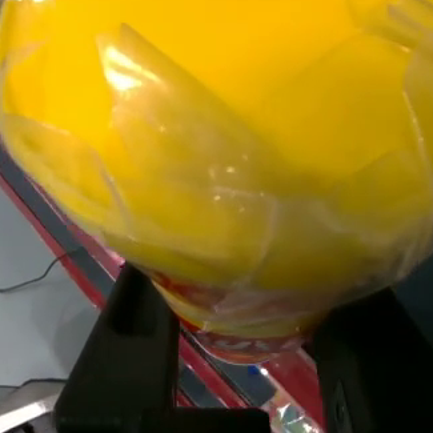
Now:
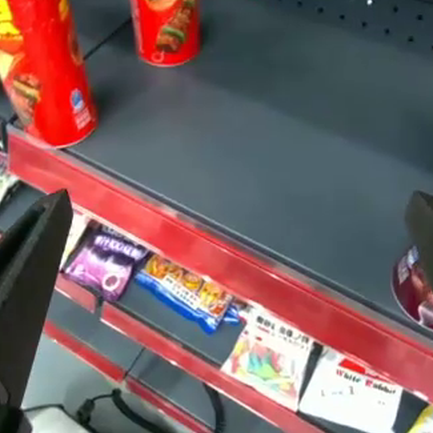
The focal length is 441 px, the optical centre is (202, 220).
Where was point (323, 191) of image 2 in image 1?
[418, 307]
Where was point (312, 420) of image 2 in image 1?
out of view
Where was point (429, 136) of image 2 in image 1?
out of view
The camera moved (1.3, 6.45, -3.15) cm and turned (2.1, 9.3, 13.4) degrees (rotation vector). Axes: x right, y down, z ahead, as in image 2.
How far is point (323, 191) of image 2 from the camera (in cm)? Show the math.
Match in image 1: (418, 307)
Lens distortion: small
Without the rotation = (418, 307) rotated by (-2.1, -9.3, -13.4) degrees = (351, 276)
Disparity in y = 276 - 191 = 85 px
Pixels from centre = 276 - 220 = 56 px
Depth = (focal length * move down - pixels from centre * move ahead) / disparity = (441 * 6.45 - 56 * (-3.15)) / 85 = (2844.45 - (-176.4)) / 85 = 3020.85 / 85 = 35.5 cm
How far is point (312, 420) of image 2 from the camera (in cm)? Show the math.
Match in image 1: out of view, so can't triangulate
Depth: about 64.5 cm
